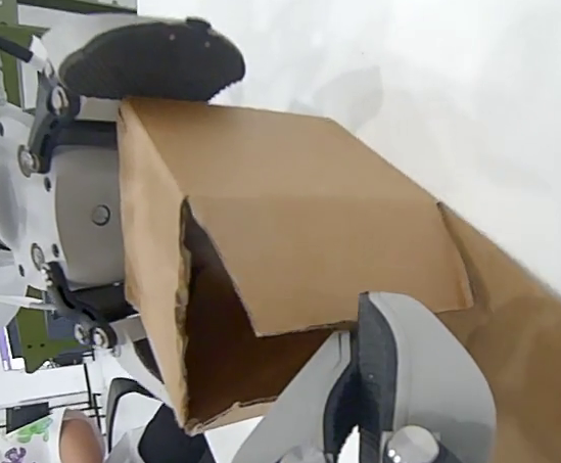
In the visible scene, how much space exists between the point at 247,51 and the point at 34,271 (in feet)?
0.527

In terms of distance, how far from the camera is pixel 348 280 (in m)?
0.130

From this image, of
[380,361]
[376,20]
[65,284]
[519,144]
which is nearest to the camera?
[380,361]

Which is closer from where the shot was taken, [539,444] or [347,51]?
[539,444]

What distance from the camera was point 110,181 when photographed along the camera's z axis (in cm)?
21.9

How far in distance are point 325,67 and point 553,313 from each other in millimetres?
150

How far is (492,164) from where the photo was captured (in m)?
0.134

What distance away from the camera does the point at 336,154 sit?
0.579 feet

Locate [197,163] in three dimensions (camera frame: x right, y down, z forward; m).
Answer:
(-0.023, -0.020, 0.152)

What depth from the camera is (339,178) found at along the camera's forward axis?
0.157 metres

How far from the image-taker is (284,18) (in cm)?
25.4

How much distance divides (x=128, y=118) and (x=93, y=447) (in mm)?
875

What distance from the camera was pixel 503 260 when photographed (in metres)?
0.126

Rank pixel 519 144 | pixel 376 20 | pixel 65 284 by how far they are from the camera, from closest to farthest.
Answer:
pixel 519 144 < pixel 376 20 < pixel 65 284

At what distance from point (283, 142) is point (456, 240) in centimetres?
6.9

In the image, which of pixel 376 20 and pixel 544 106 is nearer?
pixel 544 106

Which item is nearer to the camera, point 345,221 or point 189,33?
point 345,221

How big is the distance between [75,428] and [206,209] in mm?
931

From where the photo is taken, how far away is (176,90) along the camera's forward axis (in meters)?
0.199

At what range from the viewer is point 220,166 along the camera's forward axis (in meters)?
0.152

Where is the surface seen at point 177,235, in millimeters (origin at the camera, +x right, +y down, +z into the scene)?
(-27, 1, 141)

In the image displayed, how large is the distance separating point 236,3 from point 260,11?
0.036m

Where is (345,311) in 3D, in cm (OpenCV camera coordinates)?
(1.6, 1.9, 12.4)
